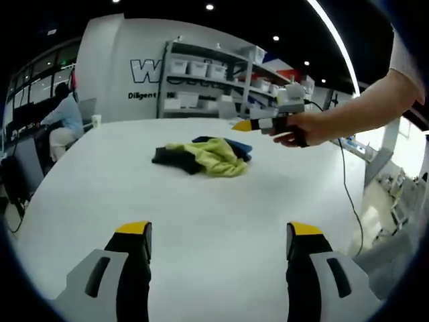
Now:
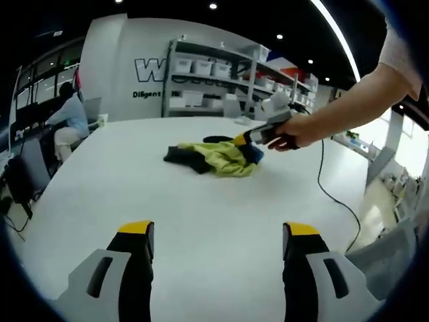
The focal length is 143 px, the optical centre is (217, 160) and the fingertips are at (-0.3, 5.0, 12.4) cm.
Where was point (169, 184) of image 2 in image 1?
[159, 185]
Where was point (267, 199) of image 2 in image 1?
[260, 200]
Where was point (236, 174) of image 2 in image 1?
[227, 173]
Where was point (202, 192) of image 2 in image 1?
[194, 193]
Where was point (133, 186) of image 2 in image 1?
[122, 188]
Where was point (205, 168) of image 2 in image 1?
[195, 168]
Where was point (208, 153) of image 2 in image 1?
[198, 152]
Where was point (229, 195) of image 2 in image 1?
[220, 196]
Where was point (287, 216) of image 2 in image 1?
[283, 216]
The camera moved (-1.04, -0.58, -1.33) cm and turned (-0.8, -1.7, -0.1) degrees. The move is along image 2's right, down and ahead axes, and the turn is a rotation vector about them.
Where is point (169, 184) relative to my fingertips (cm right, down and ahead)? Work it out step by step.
Match in image 1: (159, 185)
Lens distortion: small
With the camera's turn undone = (159, 185) rotated by (0.8, 1.7, 0.1) degrees = (164, 183)
Parallax in x = 164 − 169 = -5 px, too small to triangulate
Depth ≈ 31.2 cm
Right of the camera ≈ -10.9 cm
Down from the camera ≈ 5.4 cm
Offset = (right, down, depth) − fingertips = (-10.9, 5.4, 31.2) − (-0.3, 5.0, 12.4) = (-10.6, 0.4, 18.8) cm
Is that point where the fingertips would close? no
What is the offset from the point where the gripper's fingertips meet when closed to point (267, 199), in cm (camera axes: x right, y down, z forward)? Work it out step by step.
Match in image 1: (260, 200)
Lens distortion: small
With the camera's turn undone = (260, 200) rotated by (0.8, 1.7, 0.1) degrees = (264, 198)
Parallax in x = 264 − 267 = -3 px, too small to triangulate
Depth ≈ 30.2 cm
Right of the camera ≈ 11.3 cm
Down from the camera ≈ 8.8 cm
Offset = (right, down, depth) − fingertips = (11.3, 8.8, 30.2) − (-0.3, 5.0, 12.4) = (11.6, 3.8, 17.8) cm
Is that point where the fingertips would close? no
